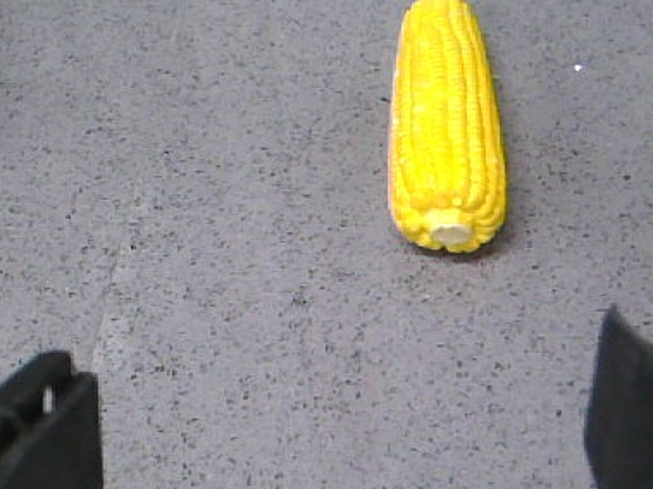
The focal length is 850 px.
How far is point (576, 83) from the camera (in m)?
0.453
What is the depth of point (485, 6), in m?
0.502
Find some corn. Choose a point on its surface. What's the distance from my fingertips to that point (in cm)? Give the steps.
Where the fingertips would meet: at (343, 405), depth ≈ 11.7 cm
Corn: at (448, 176), depth ≈ 35.5 cm
Forward = object depth - fingertip depth = 35.5 - 11.7 = 23.8 cm
Right of the fingertips ≈ 5.0 cm
Down from the fingertips ≈ -3.0 cm
Total distance = sqrt(forward^2 + right^2 + down^2) = sqrt(23.8^2 + 5.0^2 + (-3.0)^2) = 24.5 cm
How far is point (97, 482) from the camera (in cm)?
11.6
